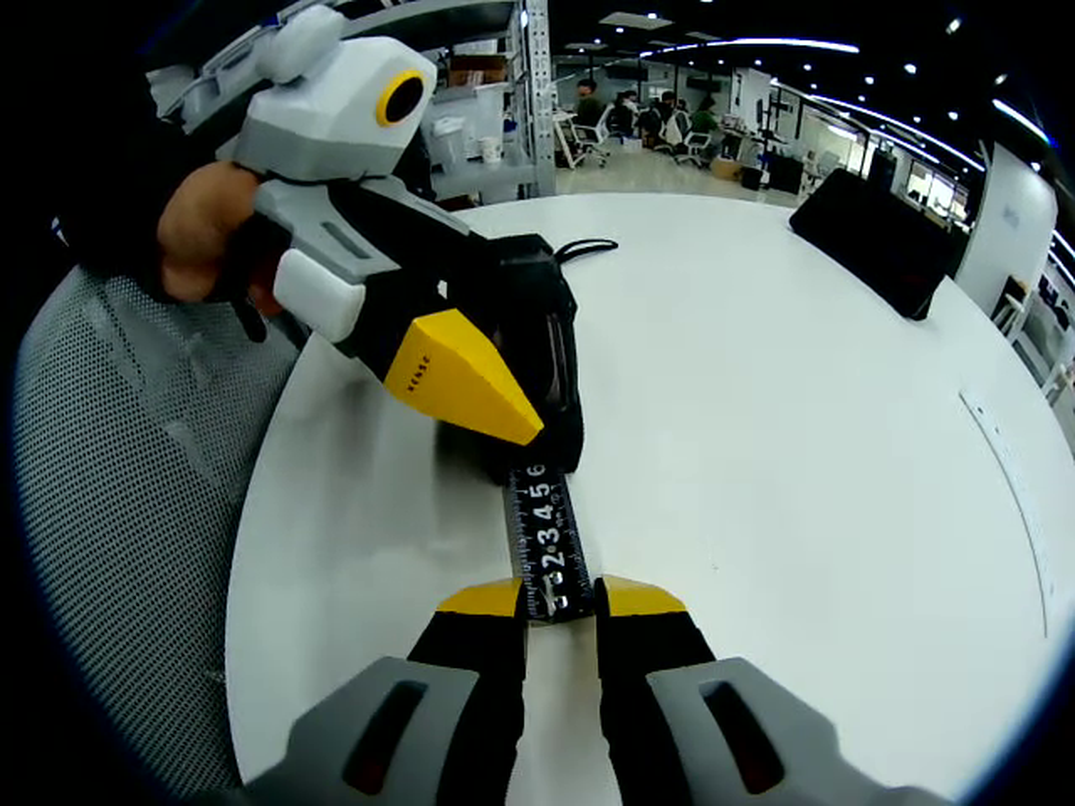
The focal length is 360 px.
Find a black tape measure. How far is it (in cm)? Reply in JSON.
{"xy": [543, 528], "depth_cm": 12.5}
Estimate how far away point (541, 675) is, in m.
0.10
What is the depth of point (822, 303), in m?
0.25
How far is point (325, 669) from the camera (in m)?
0.10
